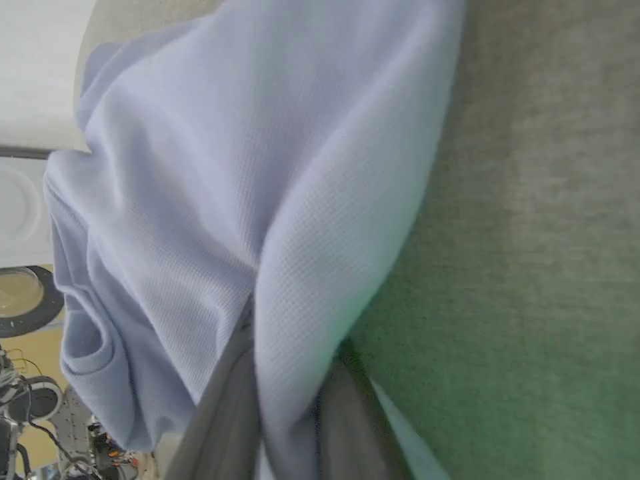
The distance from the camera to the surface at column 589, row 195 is 69 mm.
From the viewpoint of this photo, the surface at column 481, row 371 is 91 mm away.
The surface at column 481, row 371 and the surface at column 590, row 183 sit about 52 mm from each other.
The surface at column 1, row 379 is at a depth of 237 mm.
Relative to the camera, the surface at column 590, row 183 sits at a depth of 69 mm.
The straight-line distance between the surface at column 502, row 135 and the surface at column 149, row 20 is 240 mm.
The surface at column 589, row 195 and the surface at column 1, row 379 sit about 375 mm from each other.
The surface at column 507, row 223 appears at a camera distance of 80 mm.
